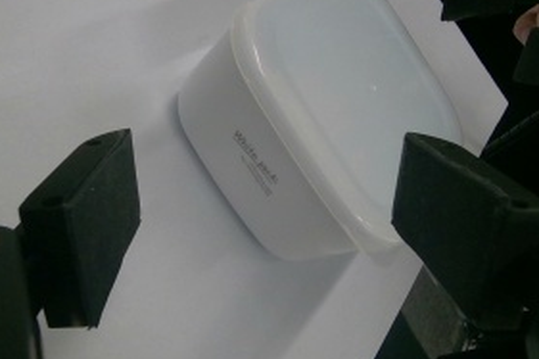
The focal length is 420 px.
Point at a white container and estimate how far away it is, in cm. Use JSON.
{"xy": [311, 89], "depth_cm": 15.6}
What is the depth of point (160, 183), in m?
0.181
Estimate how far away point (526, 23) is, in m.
0.236
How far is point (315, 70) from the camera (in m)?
0.161
